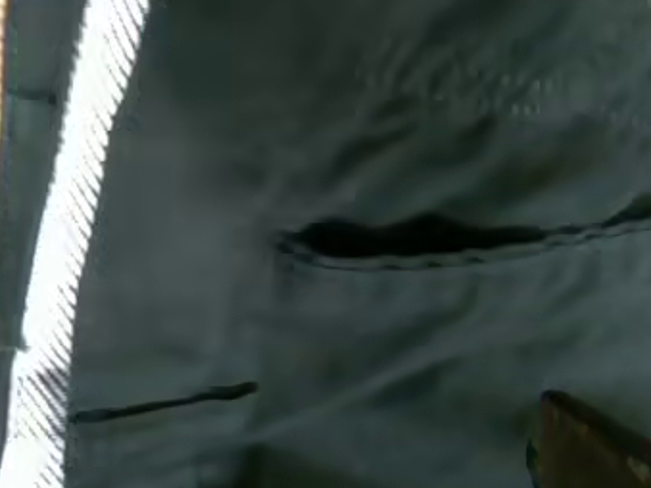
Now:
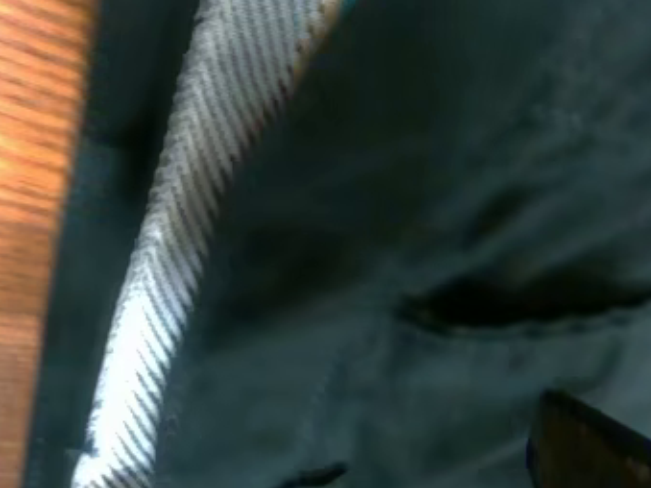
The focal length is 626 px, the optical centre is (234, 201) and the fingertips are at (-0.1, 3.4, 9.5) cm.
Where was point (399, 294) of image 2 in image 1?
[276, 231]
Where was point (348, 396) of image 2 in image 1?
[246, 320]
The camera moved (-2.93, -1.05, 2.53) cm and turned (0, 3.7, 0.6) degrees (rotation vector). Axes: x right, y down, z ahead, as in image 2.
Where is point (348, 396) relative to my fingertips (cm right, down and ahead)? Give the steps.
In image 1: (246, 320)
Lens distortion: small
Without the rotation = (246, 320) rotated by (0, -3.7, -0.6) degrees = (207, 320)
Shift in x = 207 - 348 = -141 px
Pixels from centre = 207 - 234 = -27 px
Depth = (focal length · move right - pixels from centre · move ahead) / shift = (626 · (-2.93) - (-27) · 2.53) / (-141) = (-1834.18 - (-68.31)) / (-141) = -1765.87 / (-141) = 12.5 cm
Right of the camera = (x - centre x) · depth / focal length = (348 - 234) · 12.5 / 626 = 2.3 cm
Down from the camera = (y - centre y) · depth / focal length = (396 - 201) · 12.5 / 626 = 3.9 cm
From the fingertips = (right, down, depth) - fingertips = (2.3, 3.9, 12.5) - (-0.1, 3.4, 9.5) = (2.4, 0.5, 3.0) cm
Would the fingertips close on that exact spot? no
